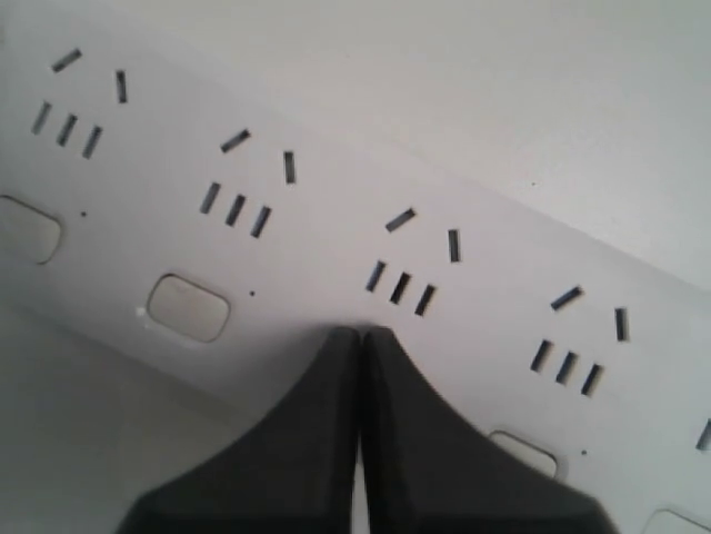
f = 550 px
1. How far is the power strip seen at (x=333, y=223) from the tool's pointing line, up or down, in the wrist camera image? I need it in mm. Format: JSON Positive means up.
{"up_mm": 33}
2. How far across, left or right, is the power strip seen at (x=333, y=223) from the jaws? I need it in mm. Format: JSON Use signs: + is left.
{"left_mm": 6}
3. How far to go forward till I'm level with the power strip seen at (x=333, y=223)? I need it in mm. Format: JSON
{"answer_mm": 21}
